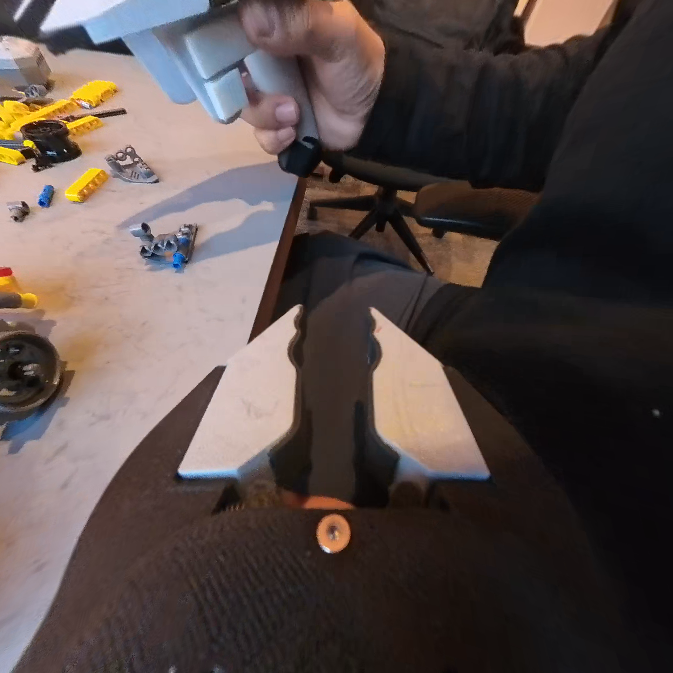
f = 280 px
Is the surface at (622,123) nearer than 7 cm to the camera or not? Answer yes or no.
No.
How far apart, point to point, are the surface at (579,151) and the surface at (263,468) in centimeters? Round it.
24 cm.
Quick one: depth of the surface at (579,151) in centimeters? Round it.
17 cm.
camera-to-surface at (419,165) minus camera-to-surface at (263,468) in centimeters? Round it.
20 cm.
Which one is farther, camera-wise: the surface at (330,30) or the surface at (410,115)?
The surface at (410,115).
